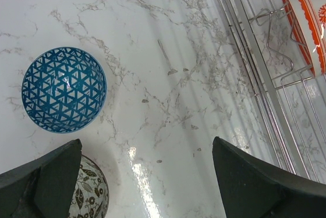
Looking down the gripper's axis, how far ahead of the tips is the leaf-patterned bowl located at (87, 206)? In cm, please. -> about 3 centimeters
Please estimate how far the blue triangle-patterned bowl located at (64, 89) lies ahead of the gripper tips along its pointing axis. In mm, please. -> about 174 millimeters
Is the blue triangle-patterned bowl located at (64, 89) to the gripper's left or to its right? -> left
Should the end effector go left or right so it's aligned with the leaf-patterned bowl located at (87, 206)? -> left
